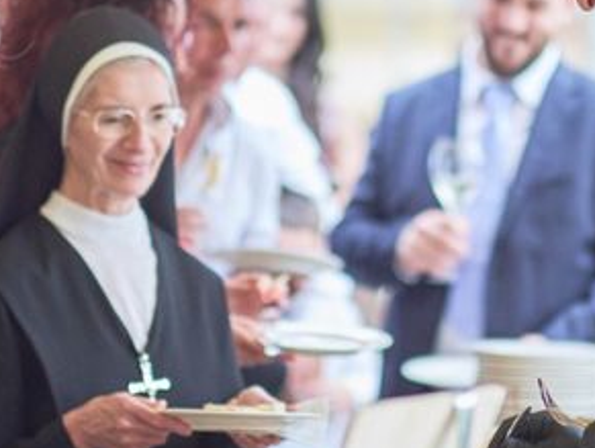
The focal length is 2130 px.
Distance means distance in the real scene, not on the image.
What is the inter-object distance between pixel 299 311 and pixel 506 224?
2.74 ft

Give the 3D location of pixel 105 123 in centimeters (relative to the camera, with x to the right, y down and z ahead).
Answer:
(-29, -15, 325)

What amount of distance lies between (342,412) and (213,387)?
9.06ft

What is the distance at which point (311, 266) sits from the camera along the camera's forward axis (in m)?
4.01

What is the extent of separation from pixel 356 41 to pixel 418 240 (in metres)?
11.8

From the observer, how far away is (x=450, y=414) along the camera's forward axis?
1.84 m

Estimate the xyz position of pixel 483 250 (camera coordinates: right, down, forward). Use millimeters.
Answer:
(453, 65, 5173)

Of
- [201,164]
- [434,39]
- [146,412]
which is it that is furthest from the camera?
[434,39]

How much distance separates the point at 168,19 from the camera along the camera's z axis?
3.81 metres

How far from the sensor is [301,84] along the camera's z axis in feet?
22.6

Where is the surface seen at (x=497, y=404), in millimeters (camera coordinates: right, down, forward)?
(182, 163, 1928)

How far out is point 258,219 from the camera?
4860 mm

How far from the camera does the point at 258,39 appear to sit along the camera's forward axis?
210 inches

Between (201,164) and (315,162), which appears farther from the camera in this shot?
(315,162)

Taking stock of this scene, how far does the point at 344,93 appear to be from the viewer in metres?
15.6

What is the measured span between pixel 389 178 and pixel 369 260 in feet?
1.03

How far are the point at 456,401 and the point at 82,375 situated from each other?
1.35 meters

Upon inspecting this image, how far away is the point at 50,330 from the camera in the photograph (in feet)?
10.2

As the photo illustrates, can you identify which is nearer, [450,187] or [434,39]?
[450,187]

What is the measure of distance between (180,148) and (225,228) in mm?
218

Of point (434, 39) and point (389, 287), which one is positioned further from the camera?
point (434, 39)

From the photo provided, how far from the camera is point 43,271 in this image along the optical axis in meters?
3.16

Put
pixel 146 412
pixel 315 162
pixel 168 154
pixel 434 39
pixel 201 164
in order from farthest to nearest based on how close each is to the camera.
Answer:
pixel 434 39 → pixel 315 162 → pixel 201 164 → pixel 168 154 → pixel 146 412
